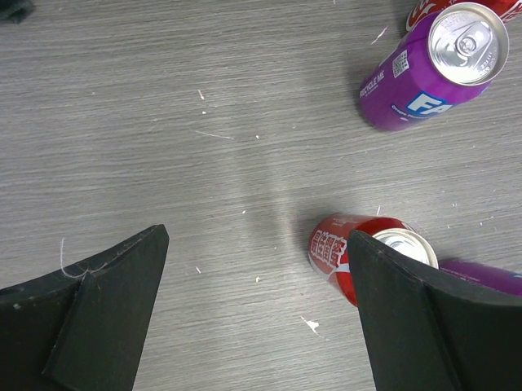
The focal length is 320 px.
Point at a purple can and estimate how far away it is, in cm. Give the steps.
Location: (450, 57)
Edges: (403, 38), (464, 101)
Size in the image = sqrt((464 - 403)**2 + (101 - 38)**2) = 88 px
True size ~ 6.0 cm
Distance = focal length * true size / size in the image = 320 * 6.0 / 88 = 21.8 cm
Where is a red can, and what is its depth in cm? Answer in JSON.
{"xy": [327, 246], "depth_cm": 23.6}
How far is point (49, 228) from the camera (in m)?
0.294
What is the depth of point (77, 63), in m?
0.297
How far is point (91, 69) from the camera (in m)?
0.298
